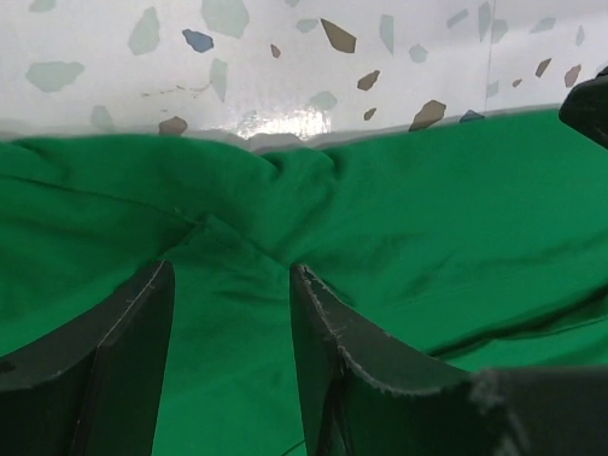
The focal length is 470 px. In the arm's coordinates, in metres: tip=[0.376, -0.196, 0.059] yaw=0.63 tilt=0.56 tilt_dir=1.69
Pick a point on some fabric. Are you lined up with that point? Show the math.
Fabric: pixel (478, 229)
Going straight down, the gripper lands at: (214, 239)
Gap right in the picture ≈ 0.136 m
Gap up in the picture ≈ -0.022 m (measured in the arm's xy plane; from this camera angle, the point appears above the landing spot)
Picture right, in the arm's axes = (cos(yaw), sin(yaw)) = (cos(0.63), sin(0.63)) = (0.808, 0.589)
Picture up, in the arm's axes = (-sin(yaw), cos(yaw)) = (-0.589, 0.808)
Move = gap right × picture right + gap up × picture up = 0.136 × (0.808, 0.589) + (-0.022) × (-0.589, 0.808) = (0.123, 0.062) m
New position = tip + move = (0.376, -0.196) + (0.123, 0.062) = (0.499, -0.134) m
Distance to move = √(0.123² + 0.062²) = 0.138 m
Lined up (within 0.02 m)? 0.138 ≥ 0.02, so no
